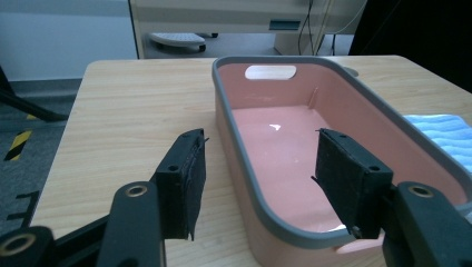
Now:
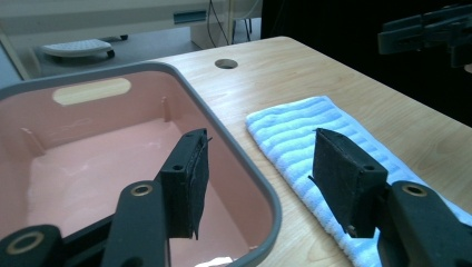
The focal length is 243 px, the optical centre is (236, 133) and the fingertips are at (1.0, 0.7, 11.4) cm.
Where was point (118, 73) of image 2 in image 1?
[291, 62]
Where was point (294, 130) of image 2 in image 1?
[431, 139]
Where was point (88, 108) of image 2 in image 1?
[261, 85]
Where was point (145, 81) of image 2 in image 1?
[308, 72]
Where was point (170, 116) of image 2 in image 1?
[314, 105]
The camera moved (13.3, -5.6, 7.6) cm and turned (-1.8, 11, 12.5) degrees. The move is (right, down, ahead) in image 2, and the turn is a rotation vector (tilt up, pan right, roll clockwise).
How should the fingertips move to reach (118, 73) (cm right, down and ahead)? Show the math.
Same point in image 1: (291, 62)
Lens distortion: small
Without the rotation = (291, 62) rotated by (1.8, -11, -12.5) degrees = (227, 50)
Shift in x = 227 - 118 = 109 px
Pixels from centre = 227 - 236 = -9 px
Depth = (focal length × move right - pixels from centre × move ahead) / shift = (243 × 13.3 - (-9) × 7.6) / 109 = (3231.9 - (-68.4)) / 109 = 3300.3 / 109 = 30.3 cm
Right of the camera = (x - centre x) × depth / focal length = (118 - 236) × 30.3 / 243 = -14.7 cm
Down from the camera = (y - centre y) × depth / focal length = (73 - 133) × 30.3 / 243 = -7.5 cm
From the fingertips = (right, down, depth) - fingertips = (-14.7, -7.5, 30.3) - (1.0, 0.7, 11.4) = (-15.7, -8.2, 18.9) cm
Is that point where the fingertips would close? no
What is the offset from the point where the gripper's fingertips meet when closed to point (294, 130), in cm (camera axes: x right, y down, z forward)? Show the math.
Same point in image 1: (431, 139)
Lens distortion: small
Without the rotation = (431, 139) rotated by (1.8, -11, -12.5) degrees = (361, 98)
Shift in x = 361 - 294 = 67 px
Pixels from centre = 361 - 236 = 125 px
Depth = (focal length × move right - pixels from centre × move ahead) / shift = (243 × 13.3 - 125 × 7.6) / 67 = (3231.9 - 950) / 67 = 2281.9 / 67 = 34.1 cm
Right of the camera = (x - centre x) × depth / focal length = (294 - 236) × 34.1 / 243 = 8.1 cm
Down from the camera = (y - centre y) × depth / focal length = (130 - 133) × 34.1 / 243 = -0.4 cm
From the fingertips = (right, down, depth) - fingertips = (8.1, -0.4, 34.1) - (1.0, 0.7, 11.4) = (7.1, -1.1, 22.7) cm
Is that point where the fingertips would close? no
